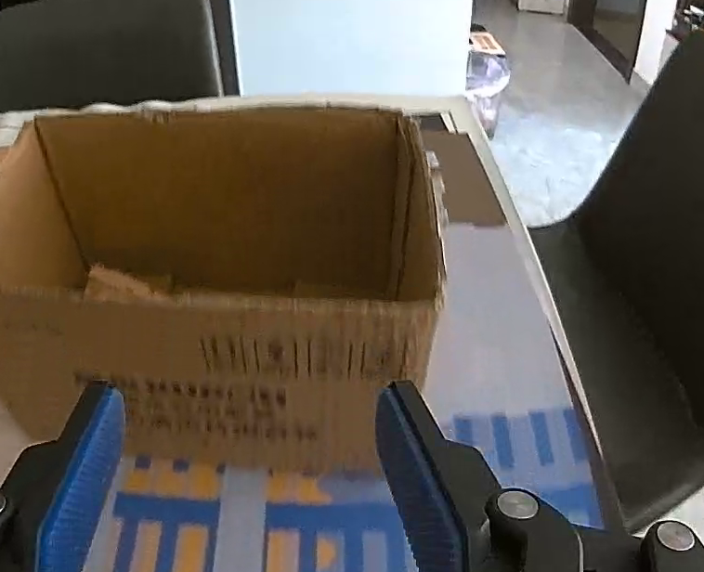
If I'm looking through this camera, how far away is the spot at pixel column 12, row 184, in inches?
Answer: 11.2 in
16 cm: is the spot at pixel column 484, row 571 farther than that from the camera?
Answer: nope
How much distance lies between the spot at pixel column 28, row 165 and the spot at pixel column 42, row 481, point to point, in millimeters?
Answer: 287 mm
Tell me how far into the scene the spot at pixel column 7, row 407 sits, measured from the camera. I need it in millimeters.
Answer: 282 mm
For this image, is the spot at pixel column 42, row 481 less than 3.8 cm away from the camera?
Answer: nope
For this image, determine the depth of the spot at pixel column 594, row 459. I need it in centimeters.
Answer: 32.5 cm
